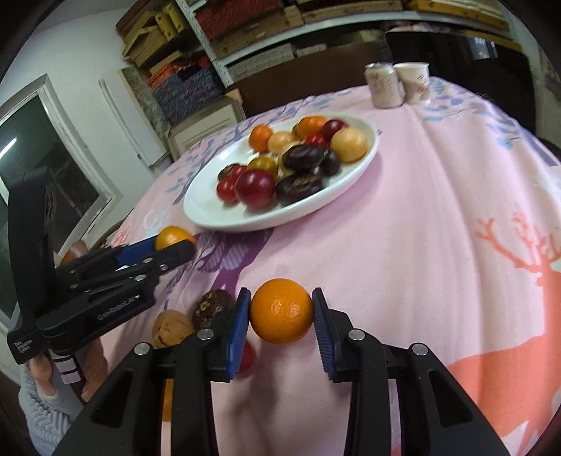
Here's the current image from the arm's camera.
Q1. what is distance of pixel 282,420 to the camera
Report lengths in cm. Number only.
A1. 9.4

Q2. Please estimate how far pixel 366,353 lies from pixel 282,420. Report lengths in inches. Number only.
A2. 3.1

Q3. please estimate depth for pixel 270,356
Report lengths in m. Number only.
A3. 0.128

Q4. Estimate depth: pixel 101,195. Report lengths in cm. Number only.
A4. 100.7

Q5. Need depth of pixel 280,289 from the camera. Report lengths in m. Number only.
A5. 0.110

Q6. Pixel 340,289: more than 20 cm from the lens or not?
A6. no

